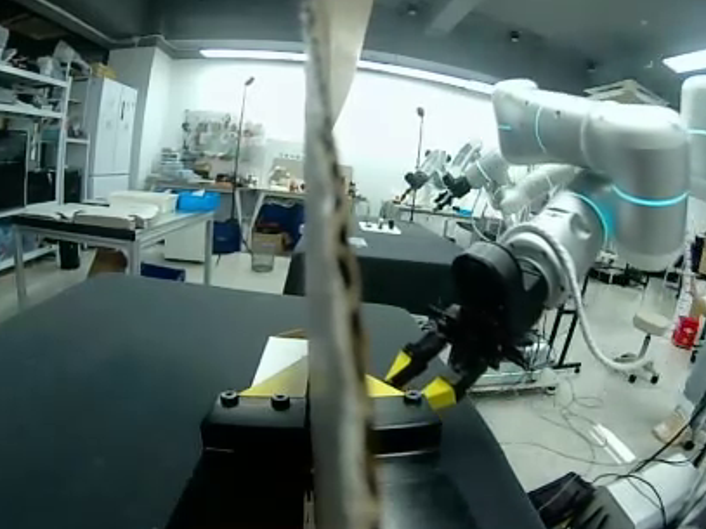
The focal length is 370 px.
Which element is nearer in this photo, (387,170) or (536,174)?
(536,174)

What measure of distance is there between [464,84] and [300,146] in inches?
96.00

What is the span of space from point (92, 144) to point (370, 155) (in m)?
3.371

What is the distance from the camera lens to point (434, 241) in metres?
1.679

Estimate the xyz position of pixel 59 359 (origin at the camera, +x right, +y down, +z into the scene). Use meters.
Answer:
(-0.378, 0.137, 0.354)

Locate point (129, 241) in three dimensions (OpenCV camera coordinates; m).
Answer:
(-0.830, -0.071, 1.179)

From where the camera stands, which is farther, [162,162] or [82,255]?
[162,162]

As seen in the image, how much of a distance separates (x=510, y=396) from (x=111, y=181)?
4.204 m

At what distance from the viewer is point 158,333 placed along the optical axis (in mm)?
495

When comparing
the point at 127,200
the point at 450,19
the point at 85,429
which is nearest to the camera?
the point at 85,429

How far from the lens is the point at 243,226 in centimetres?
430.2

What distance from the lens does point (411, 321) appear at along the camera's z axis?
0.697 meters

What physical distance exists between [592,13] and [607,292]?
3494mm

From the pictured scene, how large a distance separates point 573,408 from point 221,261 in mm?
3383

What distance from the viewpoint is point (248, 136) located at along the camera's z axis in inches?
175.28

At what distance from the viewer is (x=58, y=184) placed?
2485 millimetres

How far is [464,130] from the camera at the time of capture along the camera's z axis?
4.694 m

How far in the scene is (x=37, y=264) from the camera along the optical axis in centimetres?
244.8

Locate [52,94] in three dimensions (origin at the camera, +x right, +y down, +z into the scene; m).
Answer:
(-2.770, -1.534, 2.254)

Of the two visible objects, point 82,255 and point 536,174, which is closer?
point 536,174

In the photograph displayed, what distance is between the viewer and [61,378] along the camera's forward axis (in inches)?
12.63

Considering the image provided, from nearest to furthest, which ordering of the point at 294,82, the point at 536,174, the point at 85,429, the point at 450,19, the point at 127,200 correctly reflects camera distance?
the point at 85,429 → the point at 536,174 → the point at 127,200 → the point at 450,19 → the point at 294,82

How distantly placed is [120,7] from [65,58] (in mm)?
1211
